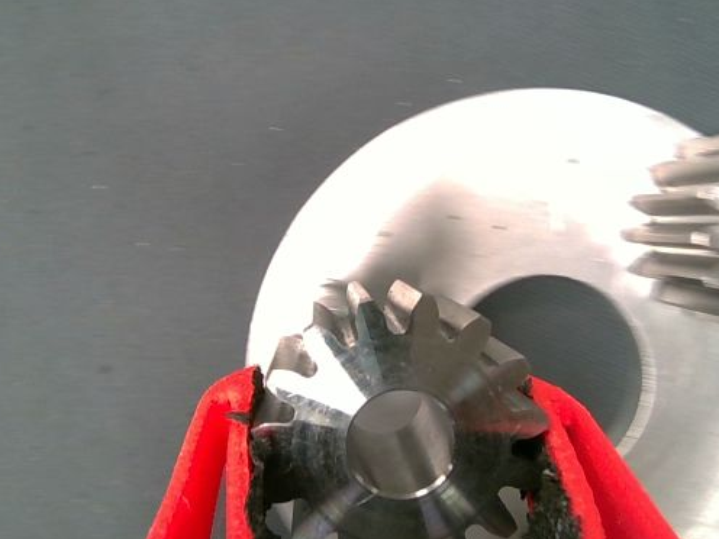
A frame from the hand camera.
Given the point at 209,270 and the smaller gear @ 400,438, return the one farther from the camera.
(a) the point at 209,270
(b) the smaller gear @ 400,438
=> (a)
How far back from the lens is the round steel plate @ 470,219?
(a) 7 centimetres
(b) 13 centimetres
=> (b)
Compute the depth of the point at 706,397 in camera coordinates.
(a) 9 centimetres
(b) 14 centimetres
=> (b)
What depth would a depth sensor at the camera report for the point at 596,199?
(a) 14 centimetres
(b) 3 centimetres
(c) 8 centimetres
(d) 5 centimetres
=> (a)
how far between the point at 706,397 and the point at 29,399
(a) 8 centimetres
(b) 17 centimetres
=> (b)
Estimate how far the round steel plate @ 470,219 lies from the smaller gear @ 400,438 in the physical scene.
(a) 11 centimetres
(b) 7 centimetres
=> (b)
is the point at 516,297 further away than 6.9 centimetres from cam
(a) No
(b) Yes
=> (b)
